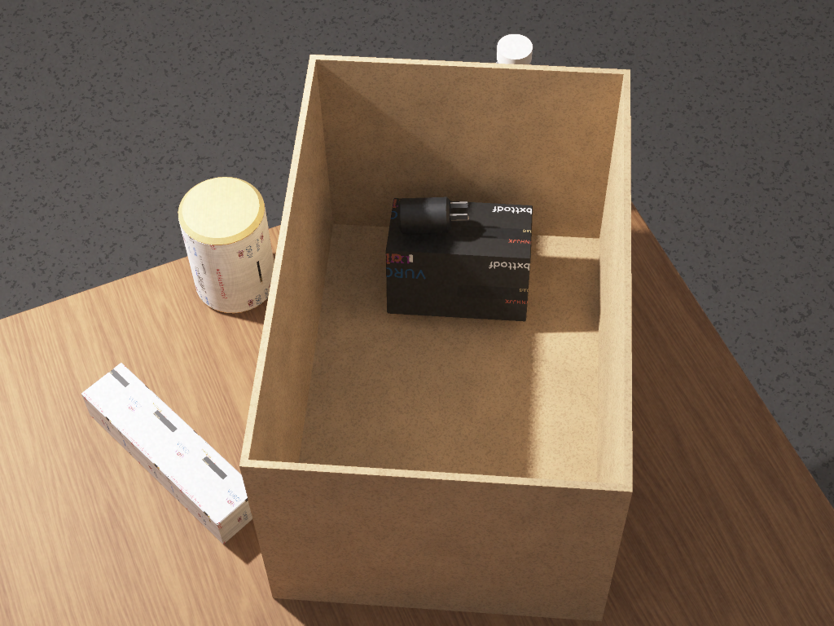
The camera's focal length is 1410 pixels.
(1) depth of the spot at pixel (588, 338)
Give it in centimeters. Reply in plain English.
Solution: 124.8 centimetres, roughly.
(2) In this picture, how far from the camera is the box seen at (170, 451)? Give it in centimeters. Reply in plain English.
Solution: Around 115.2 centimetres.
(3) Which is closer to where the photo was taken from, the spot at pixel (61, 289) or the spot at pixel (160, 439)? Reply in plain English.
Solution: The nearer one is the spot at pixel (160, 439).
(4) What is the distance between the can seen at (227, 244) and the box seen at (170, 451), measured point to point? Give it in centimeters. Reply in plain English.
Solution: roughly 18.0 centimetres
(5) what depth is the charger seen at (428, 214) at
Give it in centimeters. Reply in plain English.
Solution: It's about 118.9 centimetres away.
